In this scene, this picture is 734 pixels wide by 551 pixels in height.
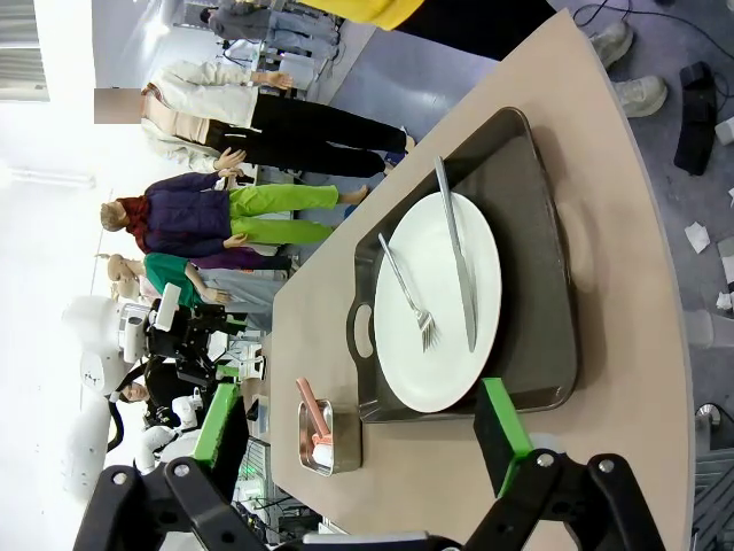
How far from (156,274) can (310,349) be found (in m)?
1.640

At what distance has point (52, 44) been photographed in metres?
2.391

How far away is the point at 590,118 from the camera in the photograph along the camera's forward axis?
1.036 ft

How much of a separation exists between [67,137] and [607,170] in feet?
15.501

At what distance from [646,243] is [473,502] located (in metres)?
0.308

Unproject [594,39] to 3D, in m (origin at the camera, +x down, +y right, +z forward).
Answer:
(-0.834, 0.777, 1.109)

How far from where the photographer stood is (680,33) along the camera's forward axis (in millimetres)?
847

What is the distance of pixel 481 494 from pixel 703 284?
0.912 metres

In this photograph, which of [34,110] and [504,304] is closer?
[504,304]

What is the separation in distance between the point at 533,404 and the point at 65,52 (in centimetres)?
413.6

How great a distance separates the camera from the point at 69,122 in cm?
319.2

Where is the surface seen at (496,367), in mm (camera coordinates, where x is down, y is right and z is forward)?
(85, 126, 393)

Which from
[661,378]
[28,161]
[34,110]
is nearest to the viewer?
[661,378]

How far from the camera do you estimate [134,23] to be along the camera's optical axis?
9.499 feet

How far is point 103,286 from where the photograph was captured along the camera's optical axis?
3779 mm

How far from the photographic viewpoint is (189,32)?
362.8 centimetres

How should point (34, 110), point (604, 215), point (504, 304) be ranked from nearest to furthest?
point (604, 215) → point (504, 304) → point (34, 110)

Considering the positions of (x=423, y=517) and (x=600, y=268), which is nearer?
(x=600, y=268)

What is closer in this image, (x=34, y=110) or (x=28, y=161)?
(x=34, y=110)

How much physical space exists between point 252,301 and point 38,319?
9.131ft

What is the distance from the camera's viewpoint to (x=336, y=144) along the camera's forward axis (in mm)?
2163

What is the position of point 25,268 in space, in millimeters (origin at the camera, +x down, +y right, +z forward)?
(-149, -3642, 3332)

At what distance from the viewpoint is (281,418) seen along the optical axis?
1.108 meters
